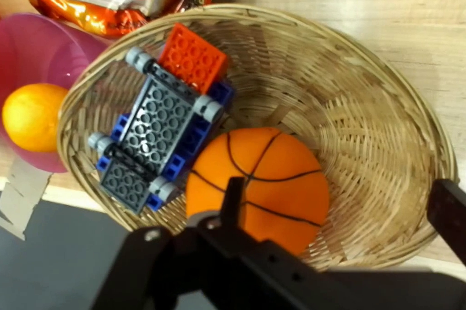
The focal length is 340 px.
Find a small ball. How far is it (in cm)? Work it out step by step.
Pixel: (281, 171)
Opposite edges: (196, 162), (329, 206)
Size in the image = √((329 - 196)² + (206 - 162)²) = 140 px
Physical size ≈ 7.9 cm
Depth = focal length · physical size / size in the image = 340 · 7.9 / 140 = 19.2 cm
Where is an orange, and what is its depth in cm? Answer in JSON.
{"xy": [34, 117], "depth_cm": 24.9}
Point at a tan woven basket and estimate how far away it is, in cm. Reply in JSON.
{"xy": [386, 103], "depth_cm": 18.3}
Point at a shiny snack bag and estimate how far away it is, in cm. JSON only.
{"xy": [102, 11], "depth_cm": 22.3}
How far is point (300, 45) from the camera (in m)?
0.183
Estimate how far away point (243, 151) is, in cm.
18.4
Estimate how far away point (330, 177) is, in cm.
23.0
